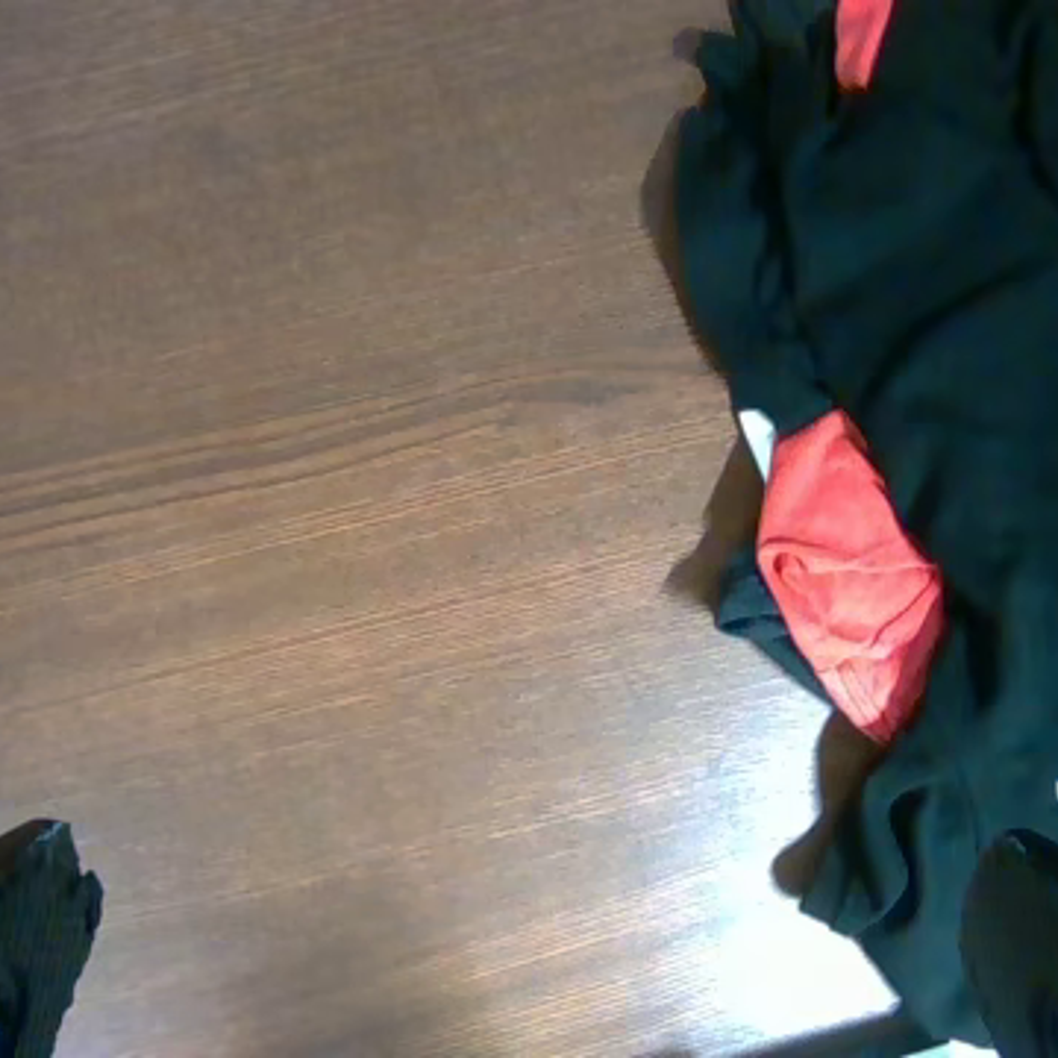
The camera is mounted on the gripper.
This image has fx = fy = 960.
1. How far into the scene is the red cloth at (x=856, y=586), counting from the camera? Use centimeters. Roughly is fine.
Approximately 42cm.
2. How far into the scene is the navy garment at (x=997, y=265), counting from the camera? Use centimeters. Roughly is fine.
Approximately 41cm.
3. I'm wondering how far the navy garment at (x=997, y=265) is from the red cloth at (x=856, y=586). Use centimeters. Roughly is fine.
Approximately 15cm.
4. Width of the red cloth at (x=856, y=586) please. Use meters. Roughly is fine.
Probably around 0.06m.
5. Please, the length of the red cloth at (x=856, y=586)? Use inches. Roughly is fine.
close to 5in
